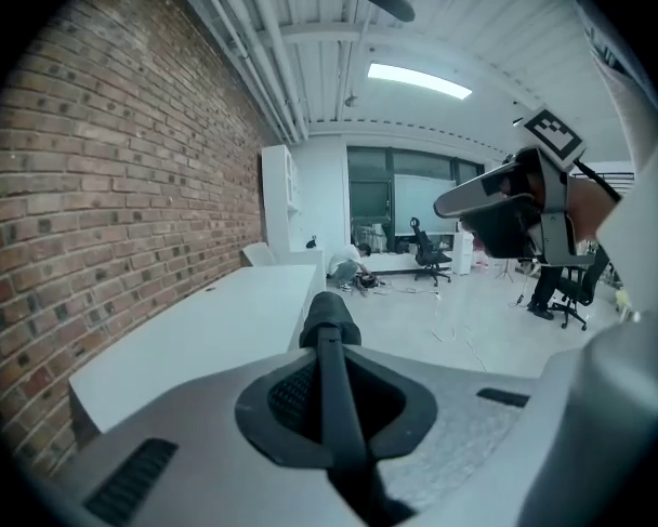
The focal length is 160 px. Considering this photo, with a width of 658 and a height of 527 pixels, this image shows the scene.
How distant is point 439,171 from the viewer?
298.4 cm

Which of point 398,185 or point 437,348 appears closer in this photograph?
point 437,348

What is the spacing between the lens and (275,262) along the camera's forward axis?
1.68m

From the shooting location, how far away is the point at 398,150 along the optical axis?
9.452 ft

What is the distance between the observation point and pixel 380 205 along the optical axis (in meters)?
3.14

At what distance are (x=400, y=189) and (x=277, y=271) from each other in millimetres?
3105

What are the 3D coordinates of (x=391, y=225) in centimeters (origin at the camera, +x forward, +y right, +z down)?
(321.9, 128.0, -78.4)

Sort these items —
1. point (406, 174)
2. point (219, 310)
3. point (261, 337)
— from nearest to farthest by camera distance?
point (261, 337)
point (219, 310)
point (406, 174)

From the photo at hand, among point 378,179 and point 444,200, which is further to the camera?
point 378,179

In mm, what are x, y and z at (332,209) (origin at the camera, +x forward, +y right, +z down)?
(2770, 67, -943)

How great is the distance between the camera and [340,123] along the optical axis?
2403 mm

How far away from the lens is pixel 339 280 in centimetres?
262.1

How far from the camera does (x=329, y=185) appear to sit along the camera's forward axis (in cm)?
267.9

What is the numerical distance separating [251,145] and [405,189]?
2.92m

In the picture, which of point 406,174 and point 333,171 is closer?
point 333,171

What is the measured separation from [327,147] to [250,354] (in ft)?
10.33

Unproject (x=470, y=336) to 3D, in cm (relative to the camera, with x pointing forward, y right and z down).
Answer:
(121.7, 136.9, 69.4)

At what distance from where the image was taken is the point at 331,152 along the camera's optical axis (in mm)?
2554

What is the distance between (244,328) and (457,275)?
3656 mm

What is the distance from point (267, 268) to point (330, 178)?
2182mm

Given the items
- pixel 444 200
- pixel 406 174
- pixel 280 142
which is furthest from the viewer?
pixel 406 174

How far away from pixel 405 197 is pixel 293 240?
8.003 feet

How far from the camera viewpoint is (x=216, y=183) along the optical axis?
91.3cm
